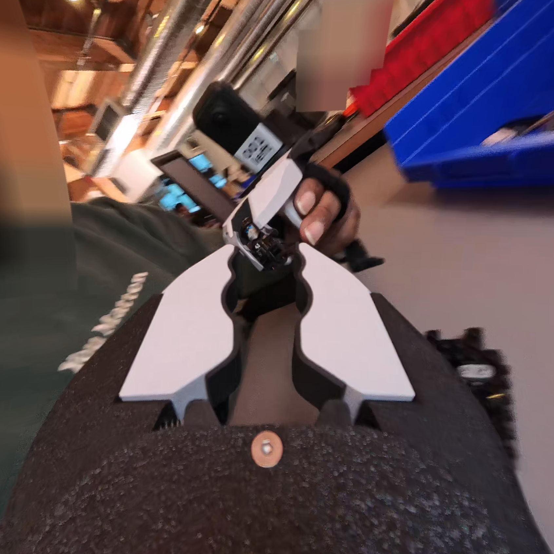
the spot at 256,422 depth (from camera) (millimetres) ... 252
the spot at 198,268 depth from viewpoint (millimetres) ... 106
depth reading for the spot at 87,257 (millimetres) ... 282
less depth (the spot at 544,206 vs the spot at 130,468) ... spot at 130,468
